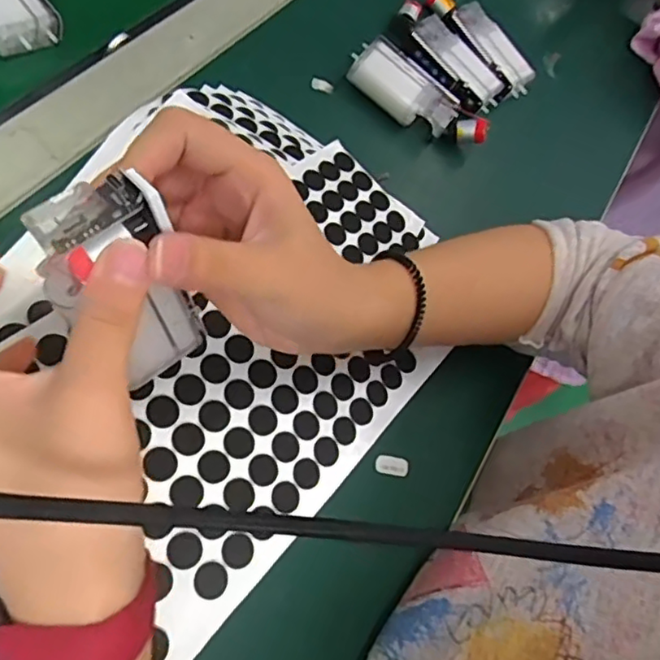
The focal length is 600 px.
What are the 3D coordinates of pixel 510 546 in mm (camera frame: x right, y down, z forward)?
(54, 65, 181)

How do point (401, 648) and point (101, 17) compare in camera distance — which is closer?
point (401, 648)

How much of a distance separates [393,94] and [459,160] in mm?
72

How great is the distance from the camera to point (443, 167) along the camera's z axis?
17.92 inches

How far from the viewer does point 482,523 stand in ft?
1.00

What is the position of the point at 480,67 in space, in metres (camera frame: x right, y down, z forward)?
(0.119, -0.207, 0.474)

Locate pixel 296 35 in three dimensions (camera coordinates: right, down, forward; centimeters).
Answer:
(-2.5, -21.5, 44.0)

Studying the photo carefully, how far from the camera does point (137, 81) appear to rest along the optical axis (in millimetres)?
384

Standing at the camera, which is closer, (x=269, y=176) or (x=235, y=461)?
(x=269, y=176)

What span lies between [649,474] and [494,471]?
135 millimetres

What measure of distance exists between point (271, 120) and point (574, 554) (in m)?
0.31

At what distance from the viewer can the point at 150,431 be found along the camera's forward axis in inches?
10.51

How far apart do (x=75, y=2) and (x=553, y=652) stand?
613 mm

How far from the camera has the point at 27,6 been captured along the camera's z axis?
0.34m

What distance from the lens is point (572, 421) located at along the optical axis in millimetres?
319

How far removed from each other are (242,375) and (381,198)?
163mm

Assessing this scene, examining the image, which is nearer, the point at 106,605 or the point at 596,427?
the point at 106,605

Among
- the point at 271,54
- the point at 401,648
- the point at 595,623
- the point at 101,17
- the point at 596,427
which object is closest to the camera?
the point at 595,623

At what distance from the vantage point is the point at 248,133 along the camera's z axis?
37.2 cm

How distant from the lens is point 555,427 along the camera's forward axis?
333 millimetres

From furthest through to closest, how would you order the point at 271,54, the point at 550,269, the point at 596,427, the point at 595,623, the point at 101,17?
the point at 101,17, the point at 271,54, the point at 550,269, the point at 596,427, the point at 595,623

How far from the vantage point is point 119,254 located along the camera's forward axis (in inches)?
6.96

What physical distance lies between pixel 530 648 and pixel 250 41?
39.8cm
